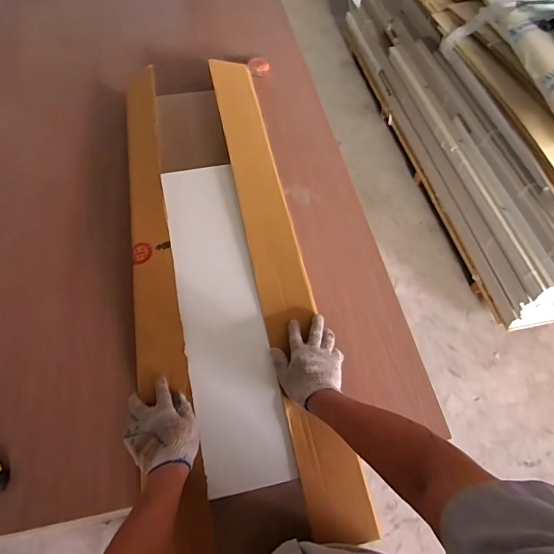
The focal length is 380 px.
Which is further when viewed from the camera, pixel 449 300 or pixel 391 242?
pixel 391 242

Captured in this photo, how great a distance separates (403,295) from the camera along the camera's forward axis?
1961 millimetres

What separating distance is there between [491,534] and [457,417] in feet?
4.848

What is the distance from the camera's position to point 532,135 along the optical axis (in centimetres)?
145.4

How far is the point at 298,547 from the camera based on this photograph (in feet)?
1.602

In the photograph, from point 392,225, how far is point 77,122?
1604 mm

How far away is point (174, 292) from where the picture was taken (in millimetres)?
814

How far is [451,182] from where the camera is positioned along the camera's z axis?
195.8 centimetres

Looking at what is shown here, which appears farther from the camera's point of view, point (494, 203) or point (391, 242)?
point (391, 242)

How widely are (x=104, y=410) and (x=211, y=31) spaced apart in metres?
1.729

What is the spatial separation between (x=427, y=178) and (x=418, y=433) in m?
2.018

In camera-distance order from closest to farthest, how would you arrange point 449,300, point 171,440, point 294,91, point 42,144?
point 171,440
point 42,144
point 294,91
point 449,300

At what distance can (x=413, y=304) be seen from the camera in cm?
192.2

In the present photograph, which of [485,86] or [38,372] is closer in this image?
[38,372]

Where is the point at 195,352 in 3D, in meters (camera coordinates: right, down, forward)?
(-0.161, 0.149, 0.745)

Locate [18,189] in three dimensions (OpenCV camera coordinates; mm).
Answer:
(-714, -242, 1039)

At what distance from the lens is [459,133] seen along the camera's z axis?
77.41 inches

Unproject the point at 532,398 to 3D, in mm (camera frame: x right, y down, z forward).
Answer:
(1123, 535, 1654)

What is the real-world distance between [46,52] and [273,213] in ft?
4.416

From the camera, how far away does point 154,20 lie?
212.2 cm

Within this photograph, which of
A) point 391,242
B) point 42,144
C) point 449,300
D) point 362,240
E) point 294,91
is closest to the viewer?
point 362,240

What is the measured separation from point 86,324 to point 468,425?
1.539 m

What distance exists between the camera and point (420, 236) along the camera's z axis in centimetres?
206.5
